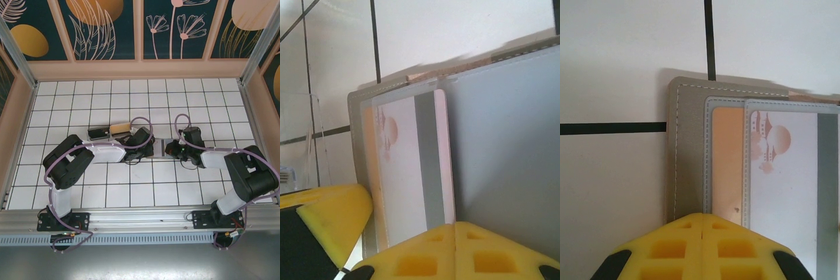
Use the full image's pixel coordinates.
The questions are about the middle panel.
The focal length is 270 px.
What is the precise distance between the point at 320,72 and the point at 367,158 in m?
0.098

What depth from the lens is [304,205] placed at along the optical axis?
12.4cm

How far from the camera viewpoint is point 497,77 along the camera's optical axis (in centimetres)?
8.3

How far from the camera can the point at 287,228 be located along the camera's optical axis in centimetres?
12.0

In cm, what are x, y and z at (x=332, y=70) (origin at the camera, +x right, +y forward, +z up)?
(-6.1, 19.4, 4.9)

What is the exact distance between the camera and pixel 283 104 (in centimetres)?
27.9

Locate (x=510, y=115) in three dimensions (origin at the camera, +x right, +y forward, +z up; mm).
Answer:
(28, 80, 8)

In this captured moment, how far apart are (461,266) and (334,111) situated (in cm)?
15.7

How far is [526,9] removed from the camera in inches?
3.32

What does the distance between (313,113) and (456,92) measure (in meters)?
0.160

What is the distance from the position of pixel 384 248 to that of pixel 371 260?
0.252ft

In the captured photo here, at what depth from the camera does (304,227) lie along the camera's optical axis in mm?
123

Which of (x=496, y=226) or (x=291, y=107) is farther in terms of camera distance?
(x=291, y=107)

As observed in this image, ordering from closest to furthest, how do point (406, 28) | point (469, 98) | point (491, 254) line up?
point (491, 254), point (469, 98), point (406, 28)

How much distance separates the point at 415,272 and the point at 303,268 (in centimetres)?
7.2

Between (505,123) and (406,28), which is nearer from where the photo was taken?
(505,123)

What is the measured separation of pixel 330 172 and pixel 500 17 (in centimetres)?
16.2

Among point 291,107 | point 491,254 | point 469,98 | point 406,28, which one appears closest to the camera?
point 491,254

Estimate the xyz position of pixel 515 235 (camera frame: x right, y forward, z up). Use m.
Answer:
(0.030, 0.082, -0.031)

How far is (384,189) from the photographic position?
136mm

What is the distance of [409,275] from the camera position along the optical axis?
72 mm

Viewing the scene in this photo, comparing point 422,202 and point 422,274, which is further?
point 422,202

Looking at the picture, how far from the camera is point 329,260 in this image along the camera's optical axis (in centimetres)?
12.5
